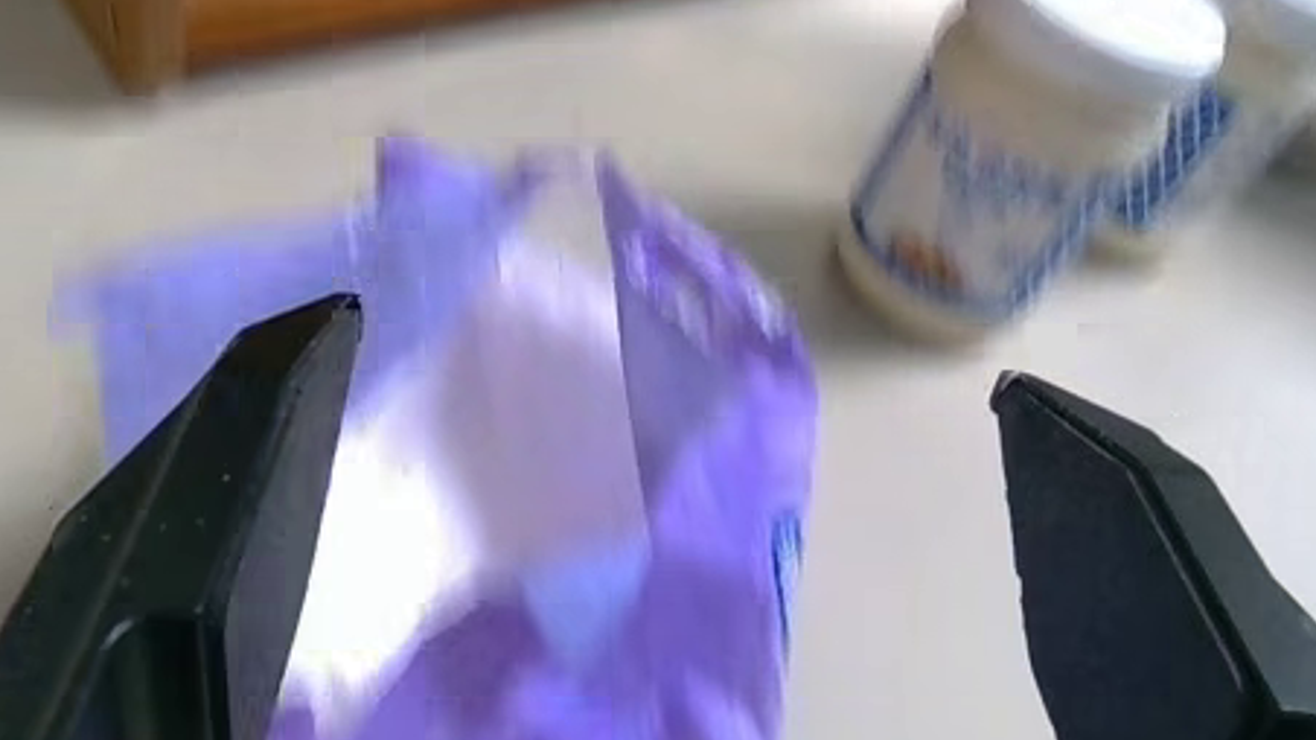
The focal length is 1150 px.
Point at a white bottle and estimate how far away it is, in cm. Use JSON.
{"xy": [1067, 59], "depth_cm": 24.3}
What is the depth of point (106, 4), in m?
0.28
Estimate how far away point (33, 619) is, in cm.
6.7
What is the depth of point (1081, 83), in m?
0.24
